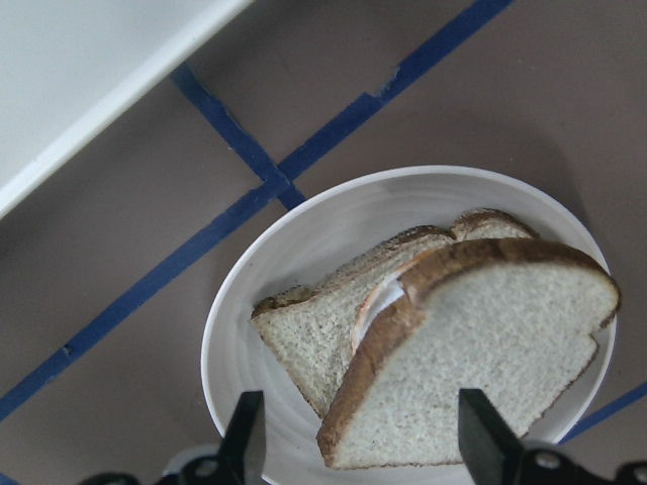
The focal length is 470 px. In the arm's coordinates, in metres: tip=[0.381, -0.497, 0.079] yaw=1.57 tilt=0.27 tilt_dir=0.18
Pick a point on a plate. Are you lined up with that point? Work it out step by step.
Plate: pixel (362, 211)
Where the gripper would land: (345, 324)
Error right in the image ≈ 0.008 m
Error up in the image ≈ 0.052 m
Image right, in the arm's axes = (cos(yaw), sin(yaw)) = (cos(1.57), sin(1.57)) = (0.001, 1.000)
Image up, in the arm's axes = (-sin(yaw), cos(yaw)) = (-1.000, 0.001)
Move = error right × image right + error up × image up = 0.008 × (0.001, 1.000) + 0.052 × (-1.000, 0.001) = (-0.052, 0.008) m
New position = tip + move = (0.381, -0.497) + (-0.052, 0.008) = (0.329, -0.489) m
Length of the move = √((-0.052)² + 0.008²) = 0.053 m
Lined up (within 0.02 m)? 0.053 ≥ 0.02, so no
